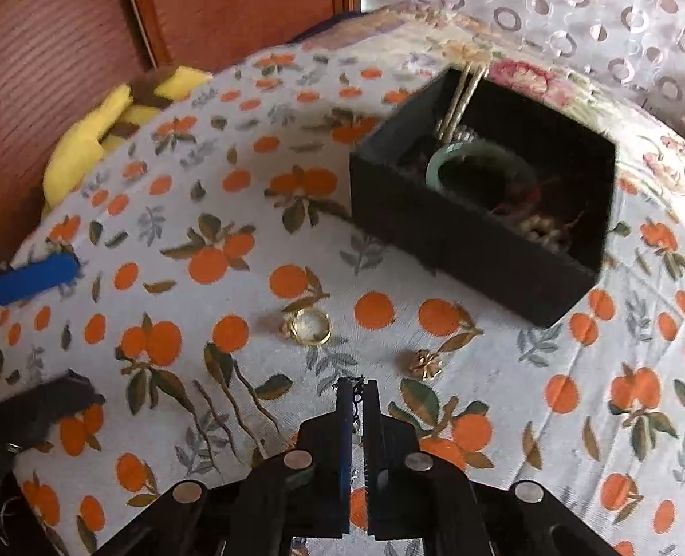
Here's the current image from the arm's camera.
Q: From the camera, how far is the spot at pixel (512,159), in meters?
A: about 0.197 m
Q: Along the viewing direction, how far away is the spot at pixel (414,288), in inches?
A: about 7.3 in
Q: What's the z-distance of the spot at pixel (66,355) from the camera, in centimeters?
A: about 17.6 cm
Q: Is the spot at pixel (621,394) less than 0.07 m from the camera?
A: no
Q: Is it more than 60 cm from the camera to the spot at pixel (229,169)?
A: no
